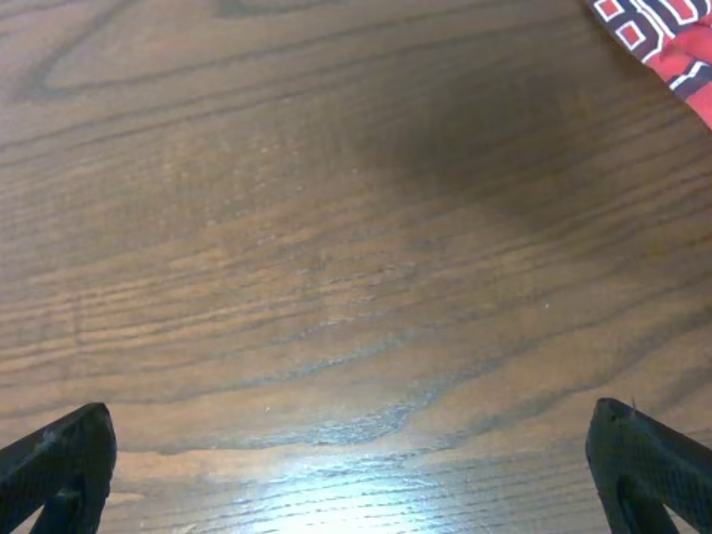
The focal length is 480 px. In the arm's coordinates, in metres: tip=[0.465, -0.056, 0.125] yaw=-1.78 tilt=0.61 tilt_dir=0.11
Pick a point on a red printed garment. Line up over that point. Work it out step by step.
Red printed garment: at (693, 37)
Going straight down, the gripper lands at: (410, 382)
Gap right in the image: about 0.121 m
Gap up in the image: about 0.144 m
Image right, in the arm's axes = (cos(yaw), sin(yaw)) = (cos(-1.78), sin(-1.78)) = (-0.208, -0.978)
Image up, in the arm's axes = (-sin(yaw), cos(yaw)) = (0.978, -0.208)
Move = gap right * image right + gap up * image up = 0.121 * (-0.208, -0.978) + 0.144 * (0.978, -0.208) = (0.116, -0.148) m
New position = tip + move = (0.465, -0.056) + (0.116, -0.148) = (0.581, -0.204) m
Length of the move = sqrt(0.116^2 + (-0.148)^2) = 0.188 m
Lined up to begin with (within 0.02 m)? 0.188 >= 0.02, so no
